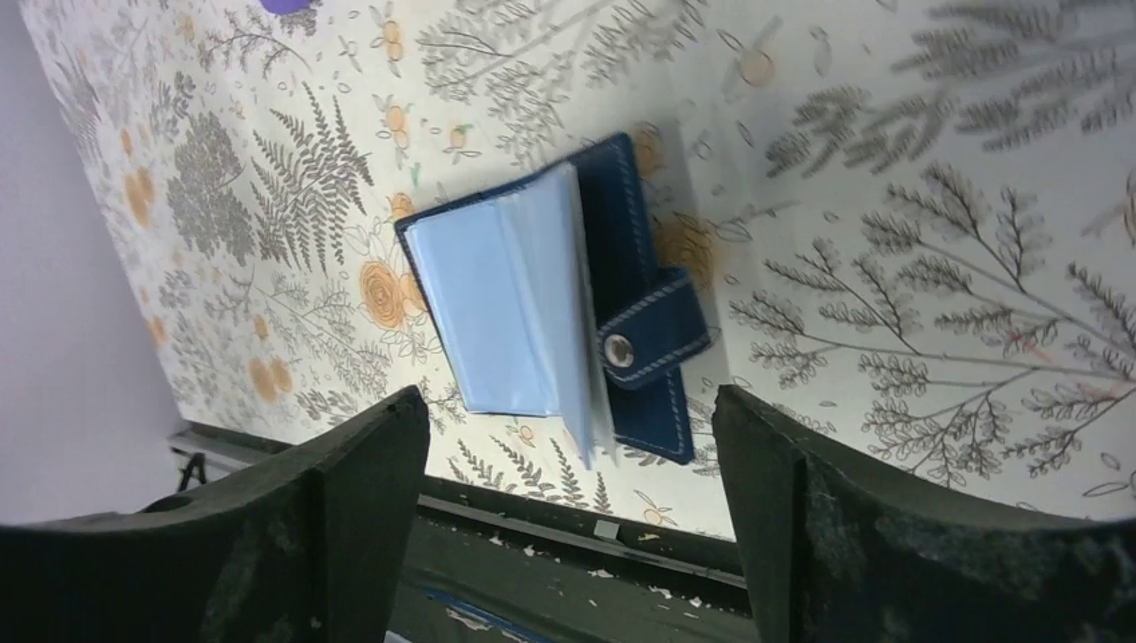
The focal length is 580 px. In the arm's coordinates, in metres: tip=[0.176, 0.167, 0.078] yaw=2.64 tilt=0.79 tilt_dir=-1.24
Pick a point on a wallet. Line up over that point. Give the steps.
Wallet: at (570, 320)
Spot straight below the gripper: (623, 365)
Offset right in the image ~ -0.020 m
Offset up in the image ~ 0.010 m
Image right, in the arm's axes = (cos(yaw), sin(yaw)) = (cos(2.64), sin(2.64)) = (-0.877, 0.481)
Image up, in the arm's axes = (-sin(yaw), cos(yaw)) = (-0.481, -0.877)
Move = offset right * image right + offset up * image up = -0.020 * (-0.877, 0.481) + 0.010 * (-0.481, -0.877) = (0.013, -0.018) m
Target = tip + move = (0.176, 0.167) + (0.013, -0.018) = (0.189, 0.149) m
Length of the move = sqrt(0.013**2 + (-0.018)**2) = 0.022 m
Lined up before moving (within 0.02 m)? 0.022 >= 0.02, so no
